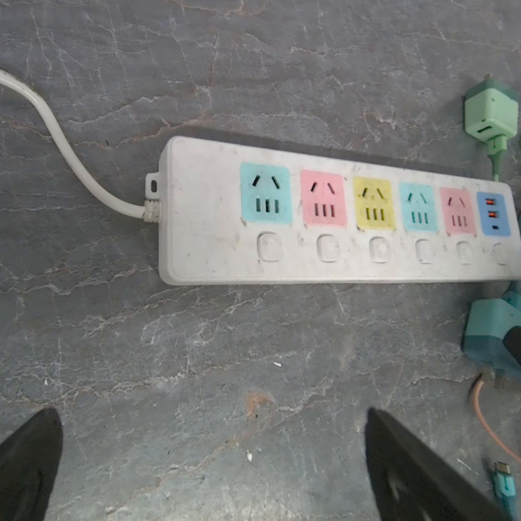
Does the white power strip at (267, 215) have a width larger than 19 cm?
No

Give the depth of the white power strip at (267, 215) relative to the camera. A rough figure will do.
Close to 20 cm.

